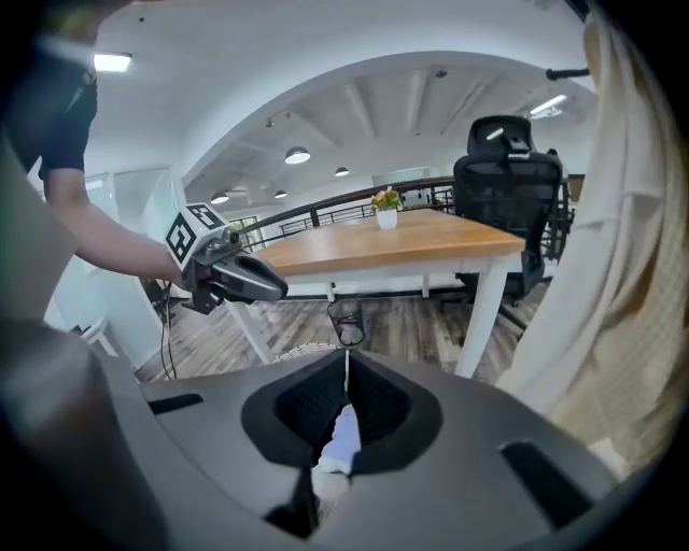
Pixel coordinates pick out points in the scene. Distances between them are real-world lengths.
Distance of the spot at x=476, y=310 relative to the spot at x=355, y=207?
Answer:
~637.9 centimeters
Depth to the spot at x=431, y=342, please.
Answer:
~91.8 centimeters
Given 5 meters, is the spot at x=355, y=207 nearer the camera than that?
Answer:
No
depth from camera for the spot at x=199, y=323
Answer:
~174.5 centimeters
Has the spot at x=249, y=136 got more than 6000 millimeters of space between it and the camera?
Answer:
No
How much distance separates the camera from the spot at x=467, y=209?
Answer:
~59.4 centimeters
